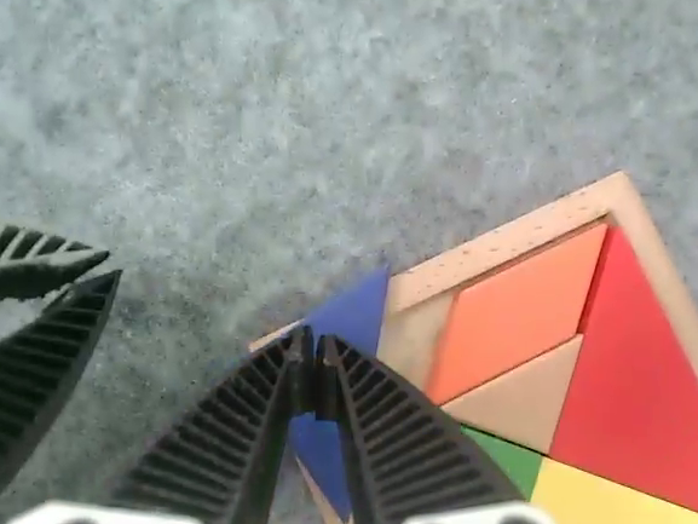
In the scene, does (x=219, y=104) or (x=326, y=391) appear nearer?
(x=326, y=391)

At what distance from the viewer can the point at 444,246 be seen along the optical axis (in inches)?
6.54

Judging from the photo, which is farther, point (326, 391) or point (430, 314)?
point (430, 314)

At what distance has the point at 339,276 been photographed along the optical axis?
16.2cm

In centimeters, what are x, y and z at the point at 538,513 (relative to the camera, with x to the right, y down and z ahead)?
(2.6, 3.4, 7.6)

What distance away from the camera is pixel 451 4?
0.18 meters

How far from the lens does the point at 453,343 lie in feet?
0.51

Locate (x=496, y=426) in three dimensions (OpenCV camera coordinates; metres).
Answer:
(0.041, 0.045, 0.153)

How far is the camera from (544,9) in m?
0.18

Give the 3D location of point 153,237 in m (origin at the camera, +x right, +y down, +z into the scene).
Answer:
(-0.057, -0.007, 0.159)

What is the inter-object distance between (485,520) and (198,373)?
100 millimetres

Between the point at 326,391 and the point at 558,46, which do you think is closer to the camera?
the point at 326,391

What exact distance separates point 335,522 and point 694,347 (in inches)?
4.46

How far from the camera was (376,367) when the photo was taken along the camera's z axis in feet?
0.38

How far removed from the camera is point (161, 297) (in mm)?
157

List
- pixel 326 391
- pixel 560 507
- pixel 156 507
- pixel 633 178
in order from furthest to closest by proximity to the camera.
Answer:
pixel 633 178
pixel 560 507
pixel 326 391
pixel 156 507

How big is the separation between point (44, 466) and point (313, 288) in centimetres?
8.7

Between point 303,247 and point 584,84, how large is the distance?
0.10m

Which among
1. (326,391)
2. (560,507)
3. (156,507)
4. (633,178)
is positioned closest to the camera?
(156,507)

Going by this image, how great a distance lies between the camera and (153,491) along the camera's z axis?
3.16 inches

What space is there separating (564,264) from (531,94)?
56 millimetres

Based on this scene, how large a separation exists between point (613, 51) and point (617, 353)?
0.10 metres

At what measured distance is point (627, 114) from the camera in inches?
6.97
